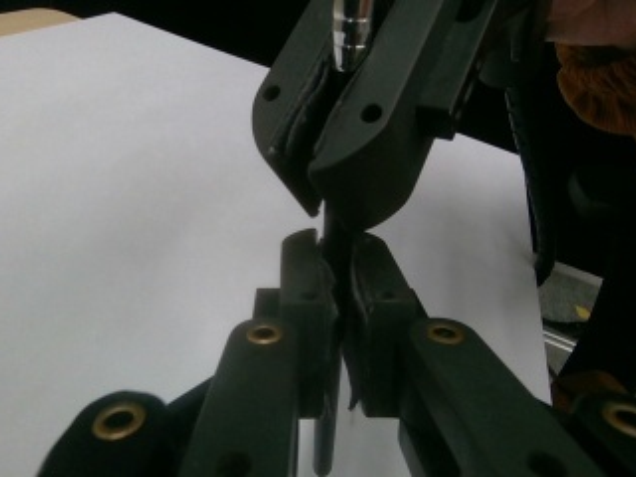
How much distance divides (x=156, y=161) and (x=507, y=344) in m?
0.25

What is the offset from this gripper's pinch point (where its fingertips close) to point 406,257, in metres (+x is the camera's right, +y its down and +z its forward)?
(0.055, 0.005, 0.168)

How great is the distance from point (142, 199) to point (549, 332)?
1.26 m

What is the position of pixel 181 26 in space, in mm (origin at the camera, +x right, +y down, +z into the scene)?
(-331, -514, 1022)

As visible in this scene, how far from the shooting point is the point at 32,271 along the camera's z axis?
0.20 meters

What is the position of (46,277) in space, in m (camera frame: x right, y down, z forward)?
(-0.129, 0.019, 0.196)

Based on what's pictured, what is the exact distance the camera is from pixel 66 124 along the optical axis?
0.976ft

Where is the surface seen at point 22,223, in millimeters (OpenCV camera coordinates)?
(-156, -8, 217)

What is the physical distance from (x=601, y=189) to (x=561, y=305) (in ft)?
3.87

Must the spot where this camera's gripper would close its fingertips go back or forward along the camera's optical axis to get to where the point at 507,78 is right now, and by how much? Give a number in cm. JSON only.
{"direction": "forward", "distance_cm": 5.5}

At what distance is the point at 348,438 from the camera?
0.585 feet

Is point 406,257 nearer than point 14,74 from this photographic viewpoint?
Yes

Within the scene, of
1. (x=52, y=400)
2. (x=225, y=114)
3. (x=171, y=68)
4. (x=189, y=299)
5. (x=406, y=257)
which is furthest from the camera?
(x=171, y=68)

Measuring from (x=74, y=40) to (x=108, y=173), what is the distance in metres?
0.24

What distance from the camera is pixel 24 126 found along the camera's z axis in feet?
0.93

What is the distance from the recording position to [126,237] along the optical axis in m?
0.23

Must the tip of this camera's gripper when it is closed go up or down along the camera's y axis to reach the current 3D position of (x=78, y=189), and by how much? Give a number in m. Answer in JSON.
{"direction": "up", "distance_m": 0.037}

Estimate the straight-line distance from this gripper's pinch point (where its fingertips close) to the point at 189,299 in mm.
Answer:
119

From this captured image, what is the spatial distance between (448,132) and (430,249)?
0.739 feet

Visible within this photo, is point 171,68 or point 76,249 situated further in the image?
point 171,68

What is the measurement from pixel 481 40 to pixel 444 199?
27.9 centimetres

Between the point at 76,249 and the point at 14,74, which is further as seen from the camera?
the point at 14,74

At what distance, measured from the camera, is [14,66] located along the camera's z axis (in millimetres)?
343

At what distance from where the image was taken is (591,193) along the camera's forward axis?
13.66 inches

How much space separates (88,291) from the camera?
197mm

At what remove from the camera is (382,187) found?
67 millimetres

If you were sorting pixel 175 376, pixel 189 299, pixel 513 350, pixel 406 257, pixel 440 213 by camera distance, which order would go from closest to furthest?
pixel 175 376 → pixel 189 299 → pixel 513 350 → pixel 406 257 → pixel 440 213
